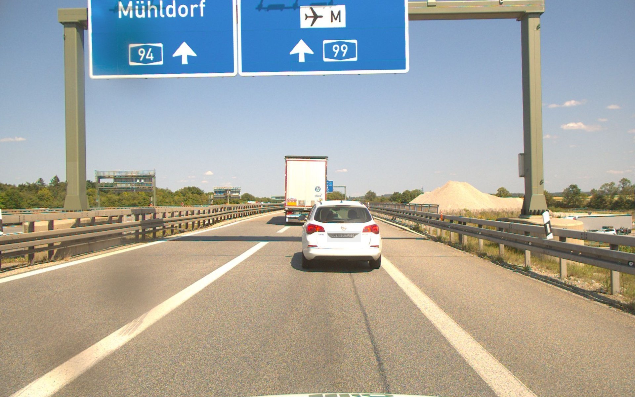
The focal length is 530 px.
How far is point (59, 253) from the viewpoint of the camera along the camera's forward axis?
1496 cm

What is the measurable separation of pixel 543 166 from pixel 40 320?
578 inches

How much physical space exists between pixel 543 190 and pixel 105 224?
45.9 feet

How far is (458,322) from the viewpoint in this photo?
670 cm

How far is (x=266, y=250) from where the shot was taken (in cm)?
1593

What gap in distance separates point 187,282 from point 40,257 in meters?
5.88

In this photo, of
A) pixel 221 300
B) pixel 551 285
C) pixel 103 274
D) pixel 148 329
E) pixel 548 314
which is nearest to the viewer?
pixel 148 329

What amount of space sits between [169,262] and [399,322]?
25.6ft

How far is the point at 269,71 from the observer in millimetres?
16593

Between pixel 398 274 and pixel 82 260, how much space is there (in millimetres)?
7958

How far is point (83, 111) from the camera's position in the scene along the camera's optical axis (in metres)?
17.0

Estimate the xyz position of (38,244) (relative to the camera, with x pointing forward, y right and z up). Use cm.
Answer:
(1250, -665, -111)

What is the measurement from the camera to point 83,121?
17030mm

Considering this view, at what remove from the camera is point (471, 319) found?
682 centimetres

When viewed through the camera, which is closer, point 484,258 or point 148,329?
point 148,329

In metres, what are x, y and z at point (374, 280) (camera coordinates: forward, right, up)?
(10.11, 0.97, -1.54)

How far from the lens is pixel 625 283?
10.7m

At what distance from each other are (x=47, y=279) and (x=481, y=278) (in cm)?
838

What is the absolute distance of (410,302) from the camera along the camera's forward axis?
26.4 ft

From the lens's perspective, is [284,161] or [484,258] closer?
[484,258]

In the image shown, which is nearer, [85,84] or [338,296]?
[338,296]

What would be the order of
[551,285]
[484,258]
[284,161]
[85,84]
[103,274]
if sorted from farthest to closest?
[284,161]
[85,84]
[484,258]
[103,274]
[551,285]

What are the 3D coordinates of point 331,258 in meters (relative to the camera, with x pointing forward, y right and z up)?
(10.47, 0.16, -1.19)
